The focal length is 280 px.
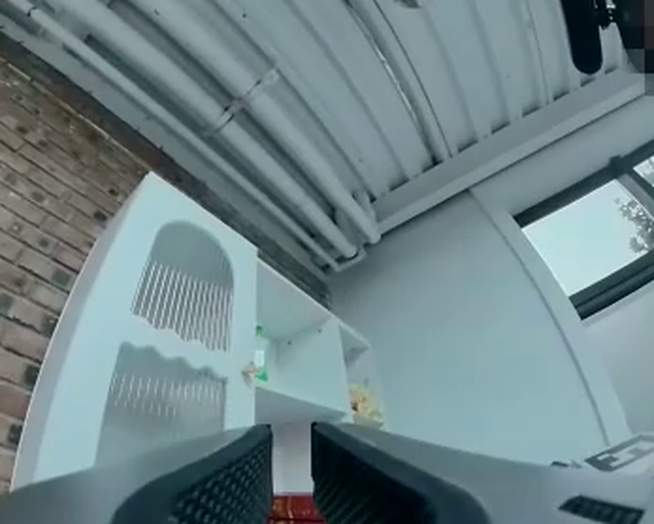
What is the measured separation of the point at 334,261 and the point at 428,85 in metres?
1.104

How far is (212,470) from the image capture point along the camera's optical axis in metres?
0.064

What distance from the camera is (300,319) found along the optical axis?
92.3 cm

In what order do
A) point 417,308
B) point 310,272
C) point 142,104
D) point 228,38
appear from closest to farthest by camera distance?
point 142,104 → point 228,38 → point 417,308 → point 310,272

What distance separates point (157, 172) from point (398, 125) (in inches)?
50.49

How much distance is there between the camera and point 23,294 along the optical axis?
1.293ft

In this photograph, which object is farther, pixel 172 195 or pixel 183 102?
pixel 183 102

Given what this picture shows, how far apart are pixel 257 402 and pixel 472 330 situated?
3.498 feet

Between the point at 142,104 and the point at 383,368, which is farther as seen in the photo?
the point at 383,368

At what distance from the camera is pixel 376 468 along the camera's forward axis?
0.070 meters

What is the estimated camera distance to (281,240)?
5.257ft

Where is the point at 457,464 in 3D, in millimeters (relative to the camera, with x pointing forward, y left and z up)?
(68, -39, -56)

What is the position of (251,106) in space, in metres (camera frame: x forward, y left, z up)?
(0.981, 0.264, 0.587)

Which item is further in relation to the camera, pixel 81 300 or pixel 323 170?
pixel 323 170

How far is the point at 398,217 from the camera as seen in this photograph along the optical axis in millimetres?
1768

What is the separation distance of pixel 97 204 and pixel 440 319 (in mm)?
1475

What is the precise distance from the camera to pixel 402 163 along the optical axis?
5.730 feet

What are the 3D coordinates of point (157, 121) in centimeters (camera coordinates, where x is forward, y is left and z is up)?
(97.5, 66.1, 58.7)

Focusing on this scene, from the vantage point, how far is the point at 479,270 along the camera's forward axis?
1387 mm

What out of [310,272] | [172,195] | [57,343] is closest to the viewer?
[57,343]

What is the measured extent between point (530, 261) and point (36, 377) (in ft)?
5.897

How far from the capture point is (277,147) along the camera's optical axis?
1.289 meters

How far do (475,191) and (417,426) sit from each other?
4.367 feet
